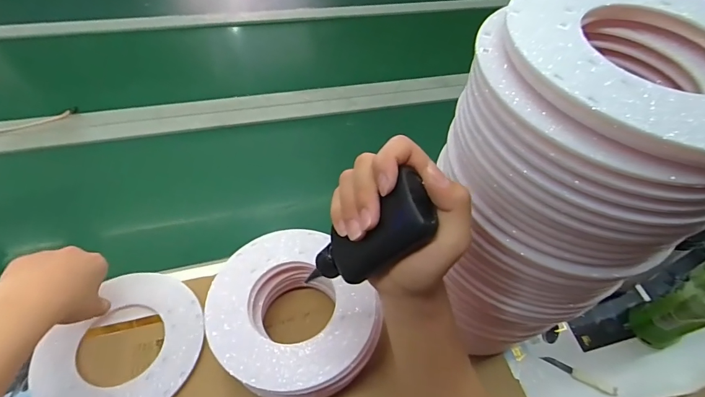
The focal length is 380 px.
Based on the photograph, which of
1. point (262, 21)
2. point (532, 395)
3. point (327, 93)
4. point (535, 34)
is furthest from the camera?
point (262, 21)

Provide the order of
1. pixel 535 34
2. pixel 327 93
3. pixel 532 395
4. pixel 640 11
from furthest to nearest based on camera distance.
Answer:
pixel 327 93 → pixel 532 395 → pixel 640 11 → pixel 535 34

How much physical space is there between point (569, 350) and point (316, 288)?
0.369 metres

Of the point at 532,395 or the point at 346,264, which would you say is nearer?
the point at 346,264

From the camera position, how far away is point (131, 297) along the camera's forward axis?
1.749ft

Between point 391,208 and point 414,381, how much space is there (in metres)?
0.199

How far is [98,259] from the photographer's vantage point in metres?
0.454

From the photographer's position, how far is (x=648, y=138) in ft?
0.610

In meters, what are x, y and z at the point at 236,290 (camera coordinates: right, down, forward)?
(-0.138, 0.110, 0.463)

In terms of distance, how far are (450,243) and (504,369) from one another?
0.364 m

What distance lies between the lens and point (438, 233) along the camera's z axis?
25.0 centimetres

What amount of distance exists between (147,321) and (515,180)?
497 millimetres

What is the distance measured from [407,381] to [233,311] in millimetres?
214

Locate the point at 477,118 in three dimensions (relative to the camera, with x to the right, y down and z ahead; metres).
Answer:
(0.088, -0.055, 0.264)

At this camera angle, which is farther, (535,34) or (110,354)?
(110,354)

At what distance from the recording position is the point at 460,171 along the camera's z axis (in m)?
0.304

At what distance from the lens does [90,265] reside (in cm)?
43.8

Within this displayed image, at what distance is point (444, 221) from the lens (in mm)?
249

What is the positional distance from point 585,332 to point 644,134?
18.63 inches

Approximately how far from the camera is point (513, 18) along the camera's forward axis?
0.832ft

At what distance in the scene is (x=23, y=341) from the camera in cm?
34.3

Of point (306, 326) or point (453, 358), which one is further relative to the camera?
point (306, 326)

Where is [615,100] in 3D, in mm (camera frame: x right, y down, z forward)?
(141, -52, 201)
